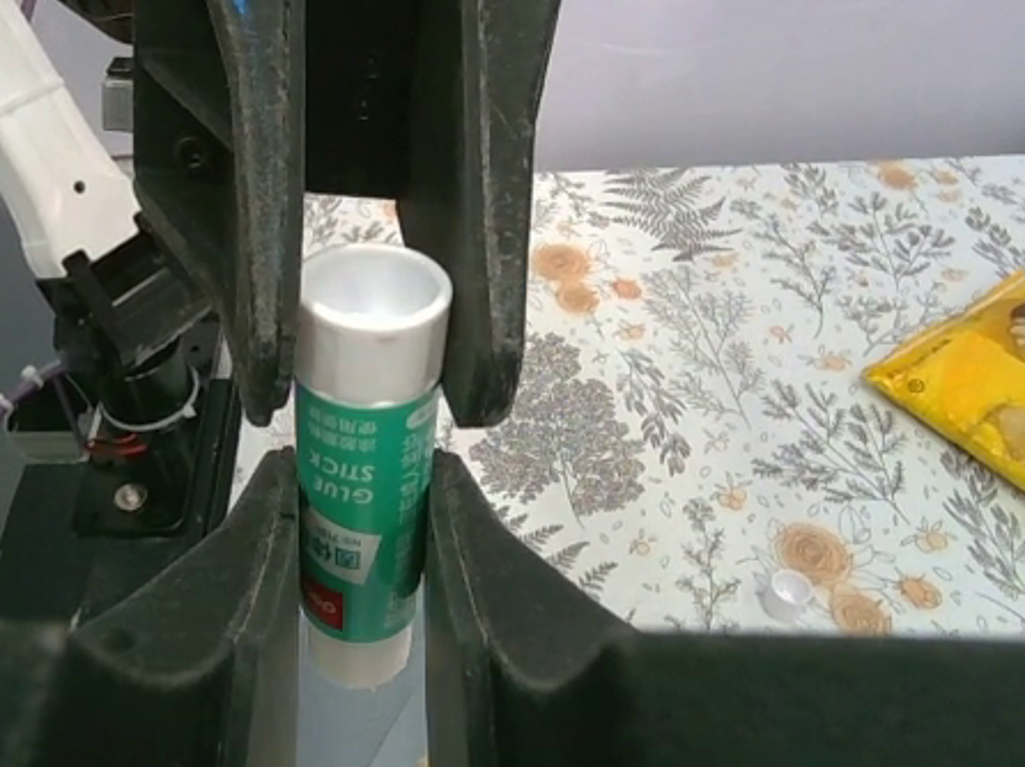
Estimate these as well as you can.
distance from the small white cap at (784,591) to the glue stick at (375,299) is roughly 45cm
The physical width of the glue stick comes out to 2cm.
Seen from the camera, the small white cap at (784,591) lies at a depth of 48cm.
